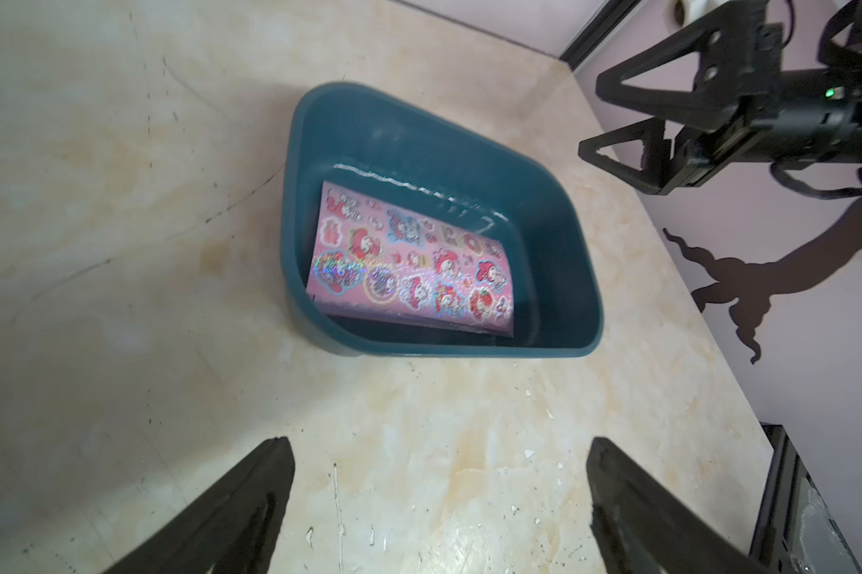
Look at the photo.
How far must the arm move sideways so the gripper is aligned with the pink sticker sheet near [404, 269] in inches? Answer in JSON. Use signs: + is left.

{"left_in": 0.8}

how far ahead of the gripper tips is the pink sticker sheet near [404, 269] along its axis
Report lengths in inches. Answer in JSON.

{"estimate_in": 6.3}

